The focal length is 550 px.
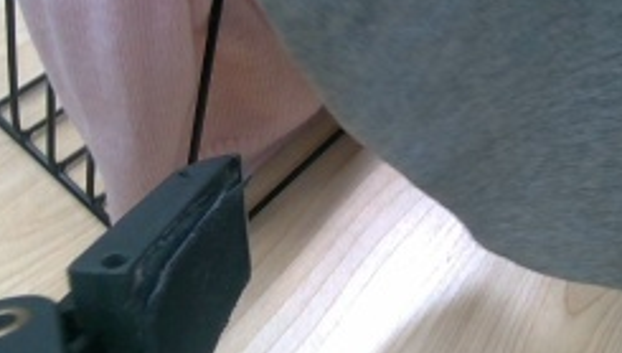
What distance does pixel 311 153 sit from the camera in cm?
29.6

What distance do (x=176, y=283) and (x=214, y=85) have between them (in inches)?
5.66

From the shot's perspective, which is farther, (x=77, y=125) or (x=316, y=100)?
(x=316, y=100)

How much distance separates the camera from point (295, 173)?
0.953ft

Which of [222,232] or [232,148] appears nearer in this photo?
[222,232]

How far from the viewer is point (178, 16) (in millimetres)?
166

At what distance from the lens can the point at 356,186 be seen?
11.12 inches

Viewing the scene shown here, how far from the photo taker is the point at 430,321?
241 millimetres

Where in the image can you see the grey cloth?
[569,39]

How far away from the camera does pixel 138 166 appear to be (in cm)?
20.9

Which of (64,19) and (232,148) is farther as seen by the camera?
(232,148)

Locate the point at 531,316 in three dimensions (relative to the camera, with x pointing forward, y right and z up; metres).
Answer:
(0.237, 0.099, -0.063)

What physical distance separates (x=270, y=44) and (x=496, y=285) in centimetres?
14.6

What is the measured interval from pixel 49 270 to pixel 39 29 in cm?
13.6

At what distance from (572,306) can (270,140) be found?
158mm

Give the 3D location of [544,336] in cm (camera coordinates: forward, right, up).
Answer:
(23.2, 10.2, -7.1)

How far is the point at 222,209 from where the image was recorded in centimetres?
8.6

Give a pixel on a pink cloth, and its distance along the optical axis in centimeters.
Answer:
(115, 11), 15.8 centimeters

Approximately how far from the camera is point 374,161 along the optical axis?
11.41 inches
